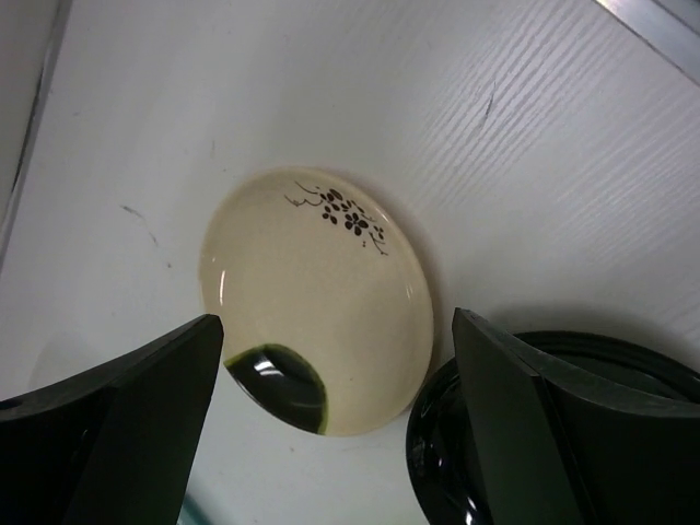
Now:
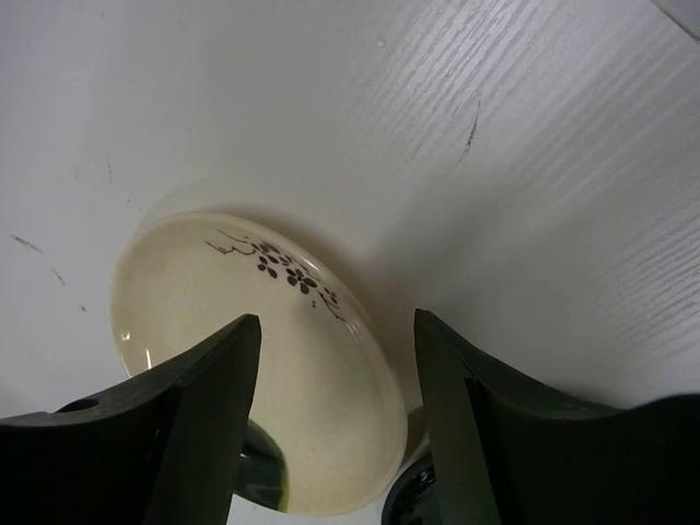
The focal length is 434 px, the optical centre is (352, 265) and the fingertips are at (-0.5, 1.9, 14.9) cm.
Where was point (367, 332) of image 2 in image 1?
[405, 262]
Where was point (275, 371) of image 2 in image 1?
[326, 306]
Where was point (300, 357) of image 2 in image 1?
[348, 292]
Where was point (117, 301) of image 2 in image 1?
[206, 247]
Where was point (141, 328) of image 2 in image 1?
[219, 273]
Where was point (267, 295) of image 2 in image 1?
[326, 240]
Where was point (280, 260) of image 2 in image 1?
[341, 207]
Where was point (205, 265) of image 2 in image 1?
[279, 216]
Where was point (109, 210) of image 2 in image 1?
[208, 179]
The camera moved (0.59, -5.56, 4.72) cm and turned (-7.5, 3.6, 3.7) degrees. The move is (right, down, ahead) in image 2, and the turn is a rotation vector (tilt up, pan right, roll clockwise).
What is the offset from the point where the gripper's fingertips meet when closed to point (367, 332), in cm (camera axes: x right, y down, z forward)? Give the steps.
Same point in image 1: (405, 262)
Lens distortion: small
Without the rotation = (405, 262) rotated by (7.5, -3.6, -3.7) degrees = (376, 202)
Parallax in y = 202 − 332 = -130 px
Pixels from centre = 202 − 265 = -63 px
Depth = (focal length × move down − pixels from centre × move ahead) / parallax = (434 × (-5.56) − (-63) × 4.72) / (-130) = (-2413.04 − (-297.36)) / (-130) = -2115.68 / (-130) = 16.3 cm
Right of the camera = (x − centre x) × depth / focal length = (367 − 352) × 16.3 / 434 = 0.6 cm
Down from the camera = (y − centre y) × depth / focal length = (332 − 265) × 16.3 / 434 = 2.5 cm
Offset = (right, down, depth) − fingertips = (0.6, 2.5, 16.3) − (-0.5, 1.9, 14.9) = (1.1, 0.6, 1.4) cm
If I closed now, would that point be between the fingertips? maybe
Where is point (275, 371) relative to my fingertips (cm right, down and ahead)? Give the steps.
Same point in image 1: (326, 306)
Lens distortion: small
Without the rotation = (326, 306) rotated by (7.5, -3.6, -3.7) degrees = (300, 252)
Parallax in y = 252 − 371 = -119 px
Pixels from centre = 252 − 265 = -13 px
Depth = (focal length × move down − pixels from centre × move ahead) / parallax = (434 × (-5.56) − (-13) × 4.72) / (-119) = (-2413.04 − (-61.36)) / (-119) = -2351.68 / (-119) = 19.8 cm
Right of the camera = (x − centre x) × depth / focal length = (275 − 352) × 19.8 / 434 = -3.5 cm
Down from the camera = (y − centre y) × depth / focal length = (371 − 265) × 19.8 / 434 = 4.8 cm
Offset = (right, down, depth) − fingertips = (-3.5, 4.8, 19.8) − (-0.5, 1.9, 14.9) = (-3.0, 2.9, 4.9) cm
If I closed now, would that point be between the fingertips? no
